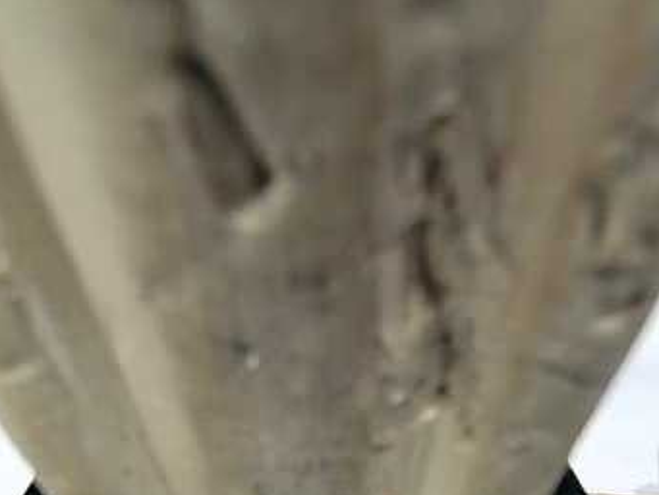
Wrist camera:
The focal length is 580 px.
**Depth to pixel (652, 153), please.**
3.8 centimeters

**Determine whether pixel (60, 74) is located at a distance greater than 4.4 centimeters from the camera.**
no

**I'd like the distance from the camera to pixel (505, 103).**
3.5 centimeters

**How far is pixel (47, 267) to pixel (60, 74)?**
1.2 centimeters

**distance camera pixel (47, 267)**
3.8 centimeters

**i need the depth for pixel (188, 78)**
3.3 centimeters

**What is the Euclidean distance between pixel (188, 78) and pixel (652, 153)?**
2.7 centimeters

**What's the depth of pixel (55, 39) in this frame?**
3.2 centimeters

